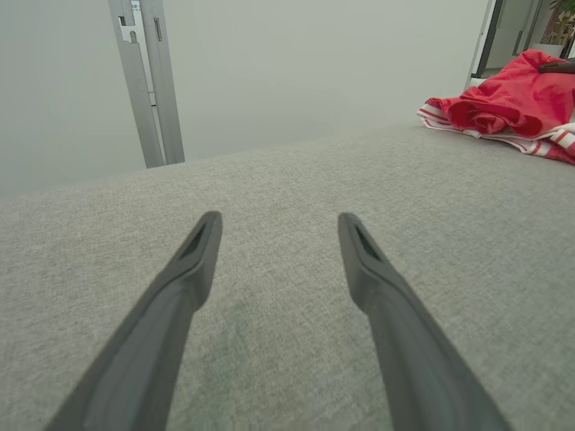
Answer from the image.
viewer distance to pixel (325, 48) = 653 mm
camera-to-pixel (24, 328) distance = 111 mm
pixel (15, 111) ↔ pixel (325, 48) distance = 606 mm
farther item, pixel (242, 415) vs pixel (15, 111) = pixel (15, 111)
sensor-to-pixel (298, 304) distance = 130 mm
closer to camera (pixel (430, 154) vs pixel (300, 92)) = pixel (430, 154)
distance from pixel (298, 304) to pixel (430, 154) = 239 mm
